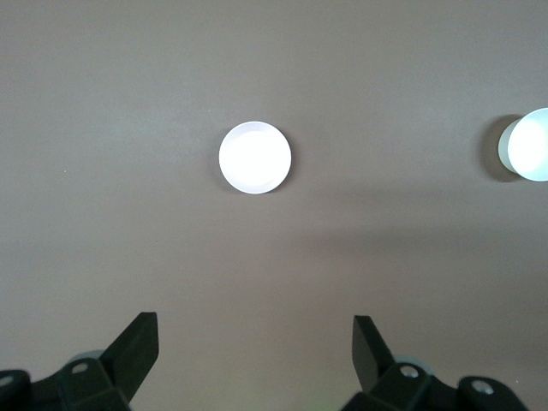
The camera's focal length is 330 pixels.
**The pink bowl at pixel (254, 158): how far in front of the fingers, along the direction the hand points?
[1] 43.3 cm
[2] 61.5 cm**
1

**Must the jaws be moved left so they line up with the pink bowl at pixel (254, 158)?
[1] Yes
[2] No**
1

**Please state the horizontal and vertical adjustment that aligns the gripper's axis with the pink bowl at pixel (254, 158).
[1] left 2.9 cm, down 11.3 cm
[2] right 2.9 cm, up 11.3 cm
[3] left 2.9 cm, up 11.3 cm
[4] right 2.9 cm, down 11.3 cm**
3

